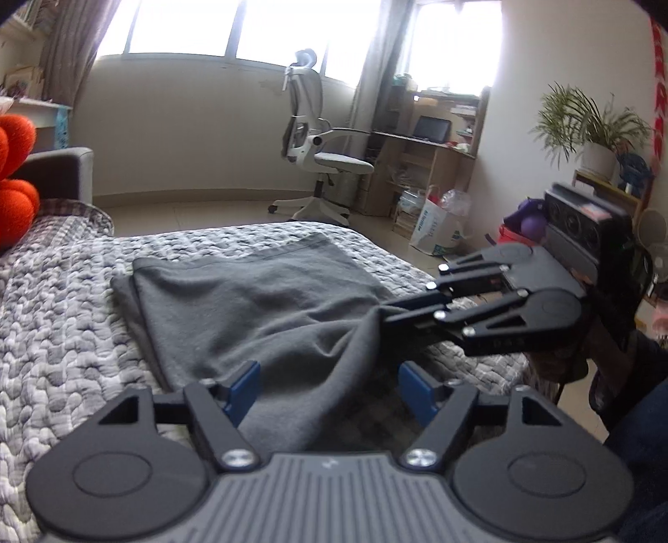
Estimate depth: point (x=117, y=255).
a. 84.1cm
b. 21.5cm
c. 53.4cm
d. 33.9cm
d.
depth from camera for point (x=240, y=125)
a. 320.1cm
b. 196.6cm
b.
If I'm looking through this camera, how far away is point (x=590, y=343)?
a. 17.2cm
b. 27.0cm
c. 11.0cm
a.
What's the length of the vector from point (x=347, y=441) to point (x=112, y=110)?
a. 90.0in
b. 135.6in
a.
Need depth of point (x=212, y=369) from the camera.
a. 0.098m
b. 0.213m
b.
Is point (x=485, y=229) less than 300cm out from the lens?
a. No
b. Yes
b.
